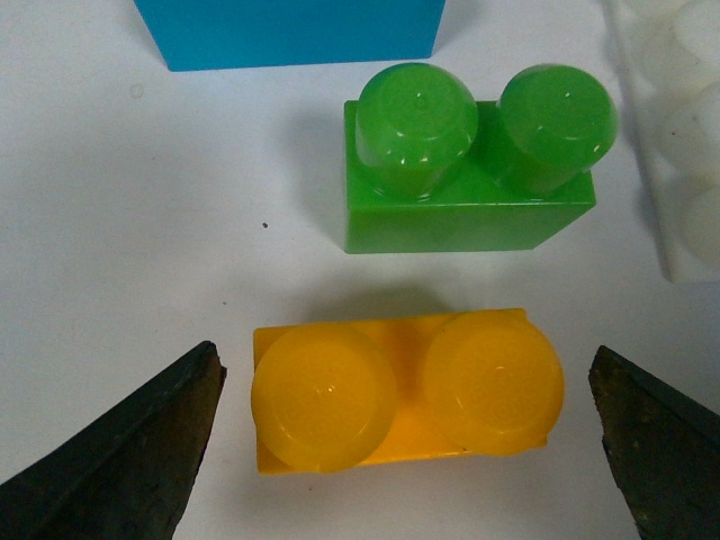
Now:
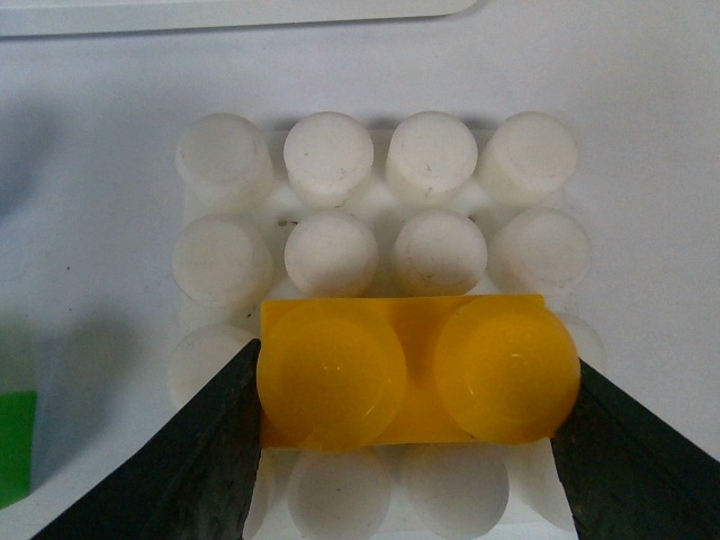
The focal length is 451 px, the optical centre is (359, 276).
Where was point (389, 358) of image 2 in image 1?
moved
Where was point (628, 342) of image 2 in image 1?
out of view
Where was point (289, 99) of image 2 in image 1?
out of view
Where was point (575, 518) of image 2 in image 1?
on the gripper
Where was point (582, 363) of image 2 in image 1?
on the gripper
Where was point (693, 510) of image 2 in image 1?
on the gripper
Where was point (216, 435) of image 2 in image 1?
on the gripper
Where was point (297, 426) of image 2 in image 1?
moved
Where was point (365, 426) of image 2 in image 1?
moved
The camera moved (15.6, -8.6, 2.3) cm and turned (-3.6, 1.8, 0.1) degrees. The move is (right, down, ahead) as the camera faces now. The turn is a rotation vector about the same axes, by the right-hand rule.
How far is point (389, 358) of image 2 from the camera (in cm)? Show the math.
Match in image 1: it moved, so can't triangulate
Depth ≈ 7.6 cm
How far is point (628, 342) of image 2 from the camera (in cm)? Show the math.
Match in image 1: out of view, so can't triangulate
Depth ≈ 15.2 cm
